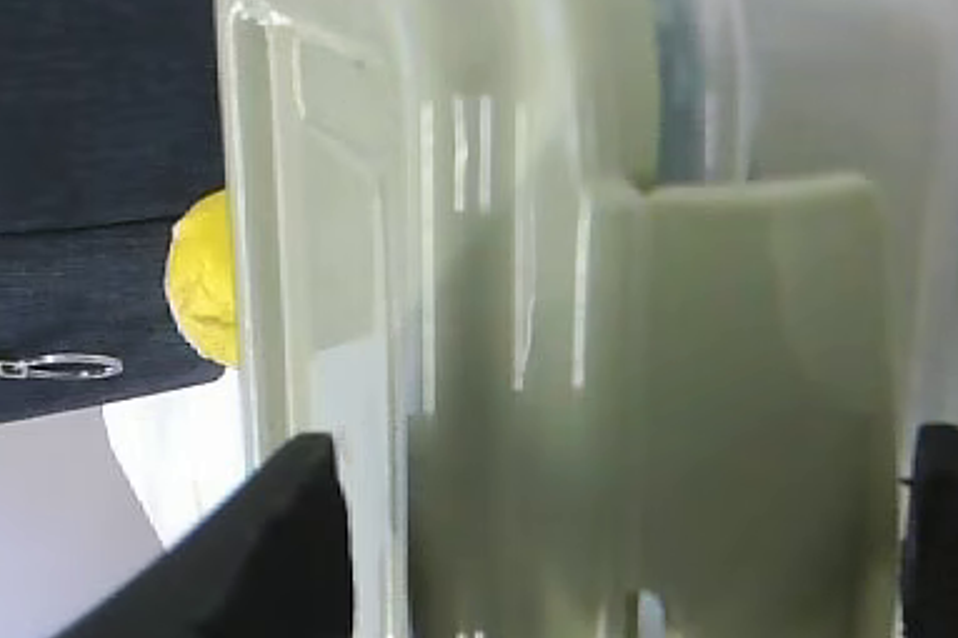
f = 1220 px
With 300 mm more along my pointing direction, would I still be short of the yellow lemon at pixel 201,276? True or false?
False.
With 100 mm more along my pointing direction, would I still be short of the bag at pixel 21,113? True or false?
True.
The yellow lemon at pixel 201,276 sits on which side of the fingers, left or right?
Left.
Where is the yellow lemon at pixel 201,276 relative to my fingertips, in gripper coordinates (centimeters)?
9.6 cm to the left, 5.2 cm down and 16.5 cm forward.
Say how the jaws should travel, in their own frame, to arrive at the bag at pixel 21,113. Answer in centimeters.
16.2 cm to the left, 3.3 cm down and 23.4 cm forward.
